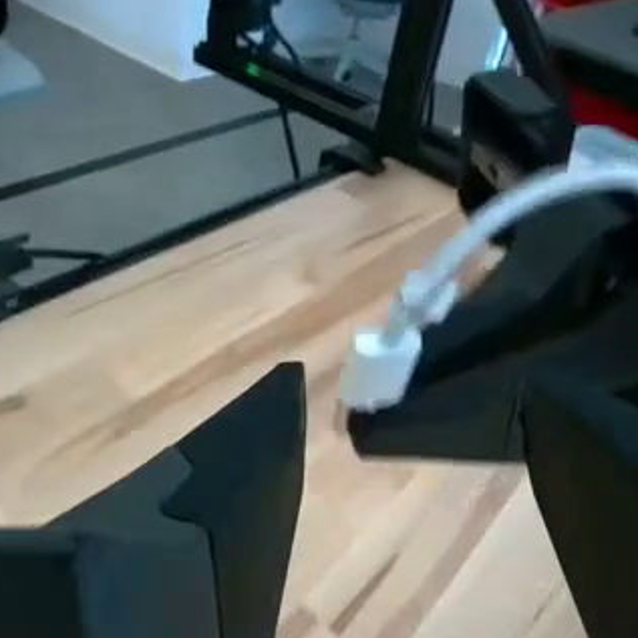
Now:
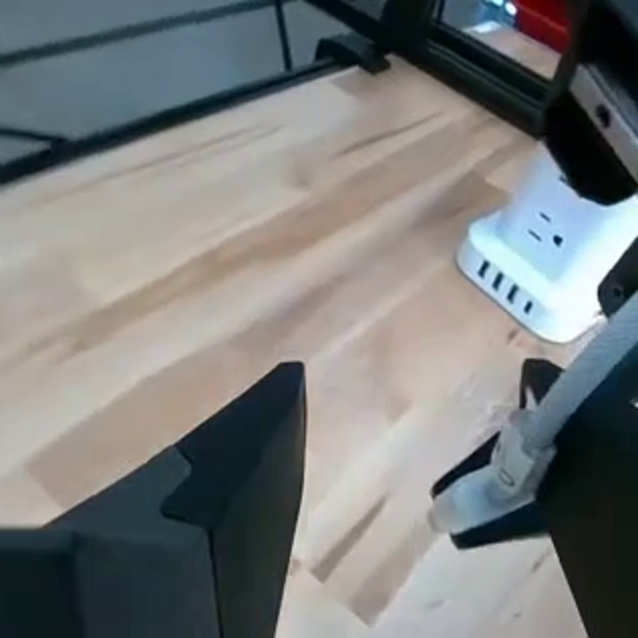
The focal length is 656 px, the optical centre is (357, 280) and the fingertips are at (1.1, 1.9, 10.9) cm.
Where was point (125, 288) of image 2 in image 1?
[156, 382]
